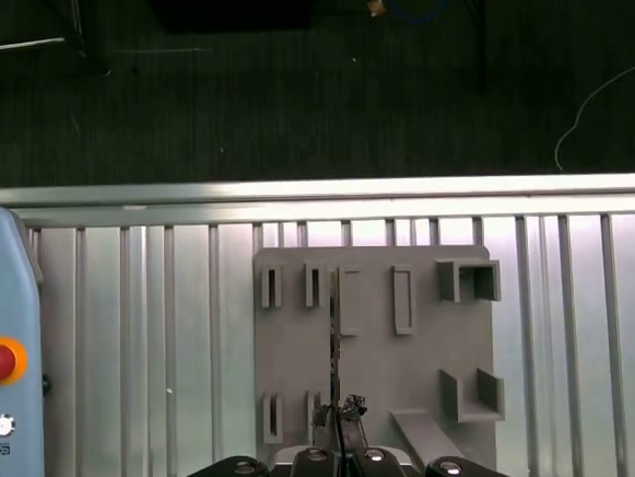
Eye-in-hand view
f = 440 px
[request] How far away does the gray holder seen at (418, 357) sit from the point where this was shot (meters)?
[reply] 0.377 m
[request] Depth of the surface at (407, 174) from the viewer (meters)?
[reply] 1.213 m
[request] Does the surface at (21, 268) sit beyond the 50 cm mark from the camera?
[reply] no
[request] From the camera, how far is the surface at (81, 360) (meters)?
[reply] 0.372 m
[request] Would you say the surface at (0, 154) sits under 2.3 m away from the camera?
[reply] yes
